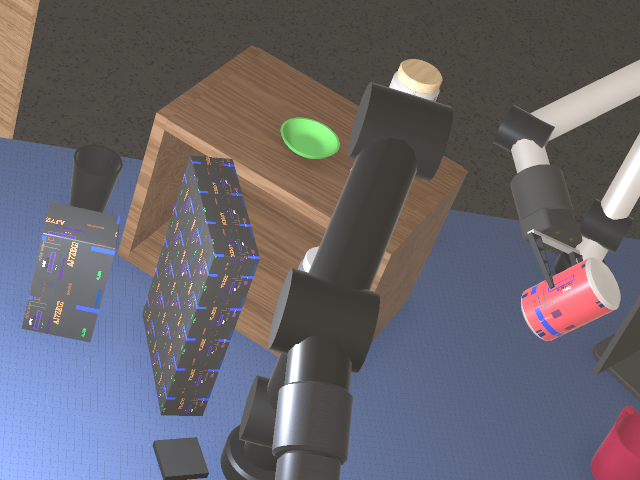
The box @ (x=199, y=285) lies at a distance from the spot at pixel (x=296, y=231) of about 0.5 meters.
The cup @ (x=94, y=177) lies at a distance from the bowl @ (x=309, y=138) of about 0.3 meters.
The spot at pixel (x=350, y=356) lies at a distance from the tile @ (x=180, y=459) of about 0.5 meters.
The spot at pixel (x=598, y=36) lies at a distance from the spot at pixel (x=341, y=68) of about 1.0 meters.
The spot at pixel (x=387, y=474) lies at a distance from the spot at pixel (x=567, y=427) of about 0.3 meters.
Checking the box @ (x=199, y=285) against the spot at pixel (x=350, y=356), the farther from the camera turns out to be the box @ (x=199, y=285).
